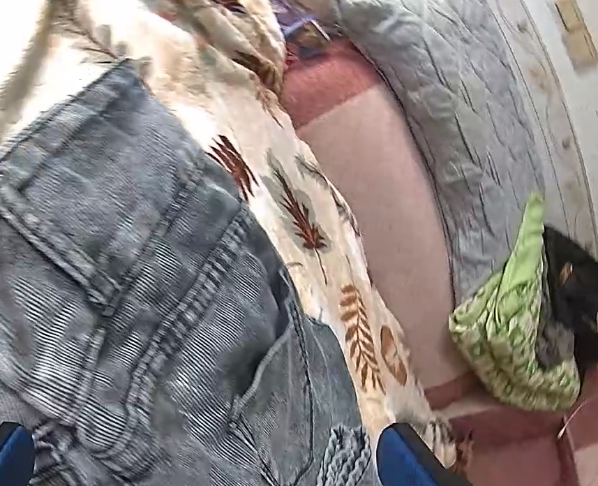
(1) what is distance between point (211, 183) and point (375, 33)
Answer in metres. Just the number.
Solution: 0.585
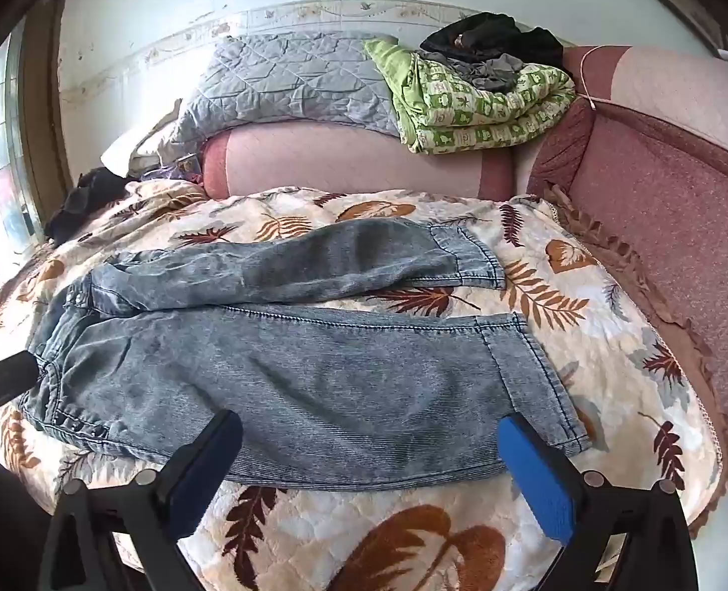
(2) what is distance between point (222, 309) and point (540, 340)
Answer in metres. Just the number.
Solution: 0.354
